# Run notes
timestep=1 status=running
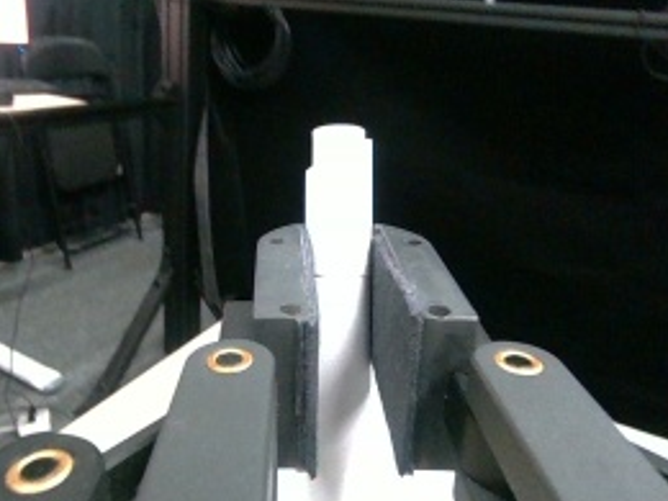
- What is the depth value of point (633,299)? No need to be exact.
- 116 cm
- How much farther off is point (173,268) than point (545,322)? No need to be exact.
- 21 cm
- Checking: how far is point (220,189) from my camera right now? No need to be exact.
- 145 cm
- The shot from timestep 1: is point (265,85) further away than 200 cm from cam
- No
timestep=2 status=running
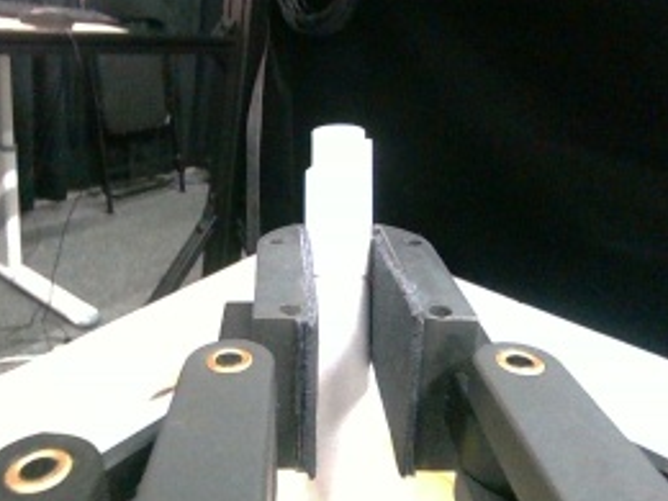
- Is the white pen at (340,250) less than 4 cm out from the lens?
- No
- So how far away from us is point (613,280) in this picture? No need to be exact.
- 117 cm
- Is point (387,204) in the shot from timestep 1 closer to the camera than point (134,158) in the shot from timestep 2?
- Yes
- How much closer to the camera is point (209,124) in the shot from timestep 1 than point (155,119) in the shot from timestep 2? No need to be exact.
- 91 cm
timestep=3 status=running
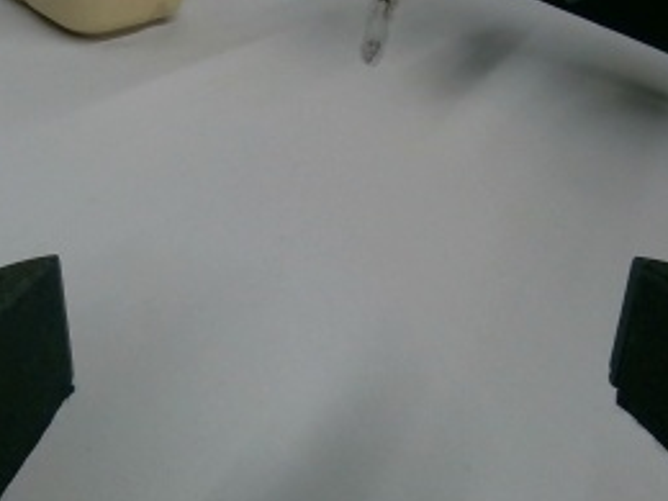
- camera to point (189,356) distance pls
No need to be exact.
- 17 cm
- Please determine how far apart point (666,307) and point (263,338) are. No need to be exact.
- 12 cm
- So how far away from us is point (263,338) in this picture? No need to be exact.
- 18 cm
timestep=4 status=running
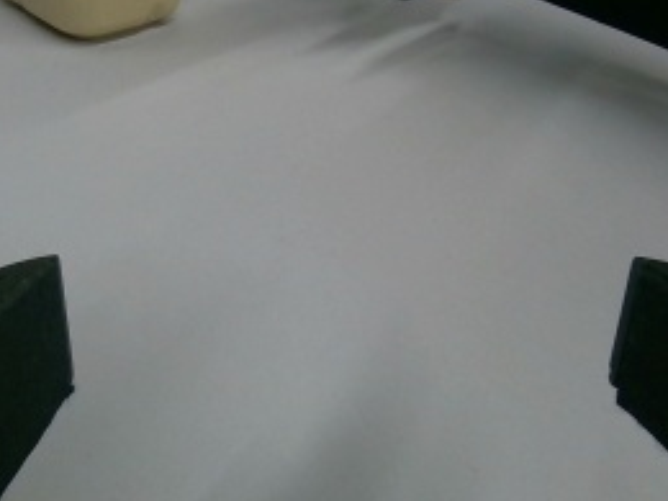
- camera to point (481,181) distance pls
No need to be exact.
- 28 cm
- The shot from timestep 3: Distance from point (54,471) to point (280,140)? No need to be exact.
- 17 cm
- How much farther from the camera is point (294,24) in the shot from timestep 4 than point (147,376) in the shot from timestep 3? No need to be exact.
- 20 cm
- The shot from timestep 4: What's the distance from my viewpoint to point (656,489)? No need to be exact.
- 18 cm
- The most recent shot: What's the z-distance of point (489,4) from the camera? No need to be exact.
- 49 cm
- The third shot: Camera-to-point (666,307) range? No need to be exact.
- 8 cm
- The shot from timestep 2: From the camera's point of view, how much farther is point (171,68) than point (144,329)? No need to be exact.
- 192 cm
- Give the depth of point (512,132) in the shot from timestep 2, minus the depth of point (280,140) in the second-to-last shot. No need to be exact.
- 93 cm
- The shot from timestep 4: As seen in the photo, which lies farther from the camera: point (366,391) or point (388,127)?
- Point (388,127)
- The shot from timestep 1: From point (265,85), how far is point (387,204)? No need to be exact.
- 42 cm
